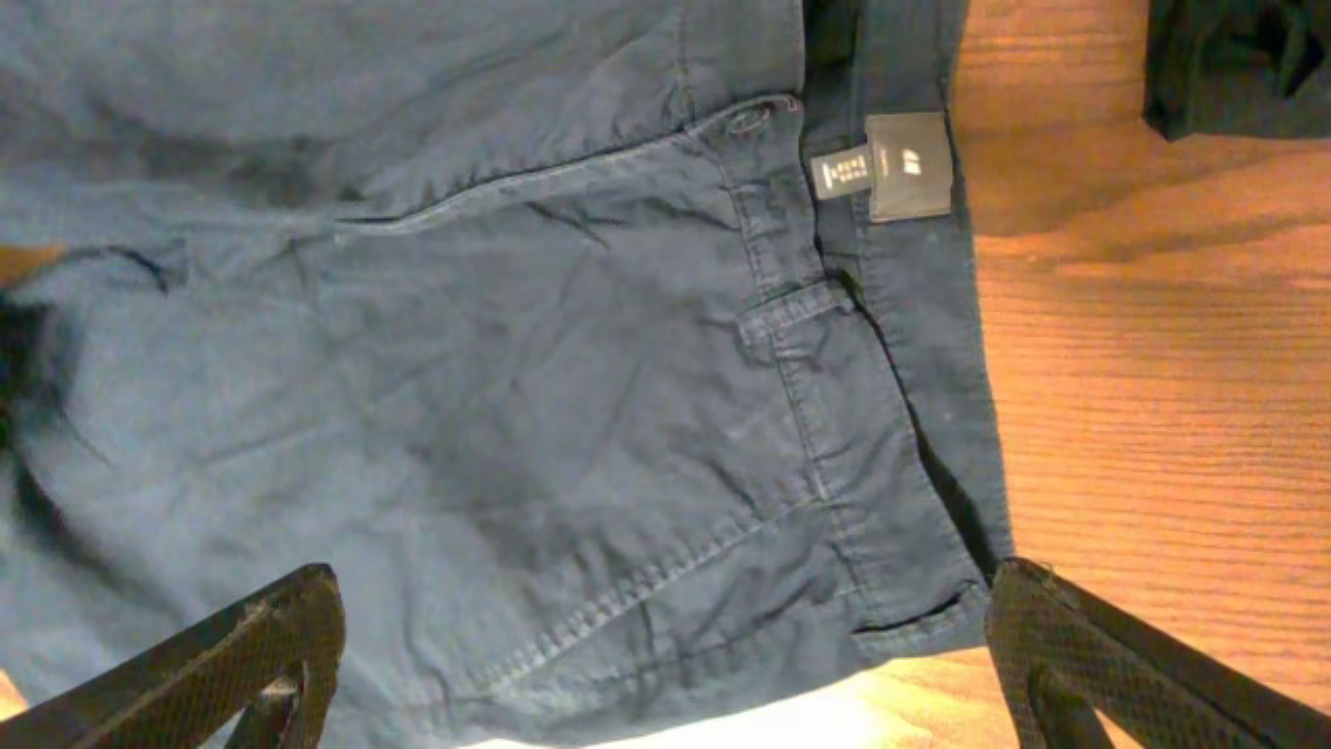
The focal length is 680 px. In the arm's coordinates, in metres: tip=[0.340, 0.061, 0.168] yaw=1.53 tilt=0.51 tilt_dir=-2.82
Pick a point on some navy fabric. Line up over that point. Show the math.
Navy fabric: at (460, 336)
Going straight down, the gripper lands at: (746, 479)
Gap right in the image ≈ -0.123 m
Gap up in the image ≈ 0.058 m
Image right, in the arm's axes = (cos(yaw), sin(yaw)) = (cos(1.53), sin(1.53)) = (0.041, 0.999)
Image up, in the arm's axes = (-sin(yaw), cos(yaw)) = (-0.999, 0.041)
Move = gap right * image right + gap up * image up = -0.123 * (0.041, 0.999) + 0.058 * (-0.999, 0.041) = (-0.063, -0.120) m
New position = tip + move = (0.340, 0.061) + (-0.063, -0.120) = (0.277, -0.059) m
Distance to move = sqrt((-0.063)^2 + (-0.120)^2) = 0.136 m
Lined up before moving (within 0.02 m)? 0.136 >= 0.02, so no
